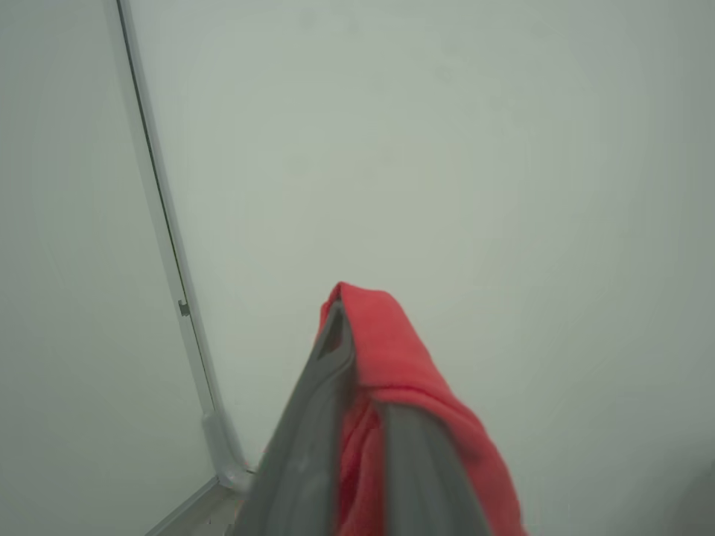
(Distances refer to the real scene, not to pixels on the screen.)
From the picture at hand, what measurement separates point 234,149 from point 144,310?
39.0cm

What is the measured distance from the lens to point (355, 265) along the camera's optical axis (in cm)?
64.5

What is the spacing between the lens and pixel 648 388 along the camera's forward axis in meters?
0.458

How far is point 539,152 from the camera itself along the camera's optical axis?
0.471m

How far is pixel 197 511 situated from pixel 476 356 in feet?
2.471

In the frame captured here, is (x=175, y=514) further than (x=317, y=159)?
Yes

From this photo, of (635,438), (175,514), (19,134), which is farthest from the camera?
(175,514)

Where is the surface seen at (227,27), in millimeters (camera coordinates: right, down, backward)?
(-218, -407, -645)

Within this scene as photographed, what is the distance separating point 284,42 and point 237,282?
455 mm

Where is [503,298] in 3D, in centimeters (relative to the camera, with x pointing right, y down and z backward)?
(22.1, 4.6, -53.2)

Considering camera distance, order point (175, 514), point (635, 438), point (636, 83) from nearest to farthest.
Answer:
point (636, 83)
point (635, 438)
point (175, 514)

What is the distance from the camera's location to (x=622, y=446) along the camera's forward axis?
48.6 cm

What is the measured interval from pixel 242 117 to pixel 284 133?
96 millimetres

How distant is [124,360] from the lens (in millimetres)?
736

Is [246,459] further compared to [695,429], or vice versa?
[246,459]

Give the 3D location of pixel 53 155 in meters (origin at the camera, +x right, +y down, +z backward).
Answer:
(-0.537, -0.198, -0.666)

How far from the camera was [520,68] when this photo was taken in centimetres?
46.0

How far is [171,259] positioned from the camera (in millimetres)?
845

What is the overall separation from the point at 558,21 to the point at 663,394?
501mm

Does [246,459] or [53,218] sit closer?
[53,218]

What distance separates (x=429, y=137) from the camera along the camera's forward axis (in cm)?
53.4

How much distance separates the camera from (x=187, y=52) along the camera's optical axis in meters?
0.697

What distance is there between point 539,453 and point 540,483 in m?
0.059
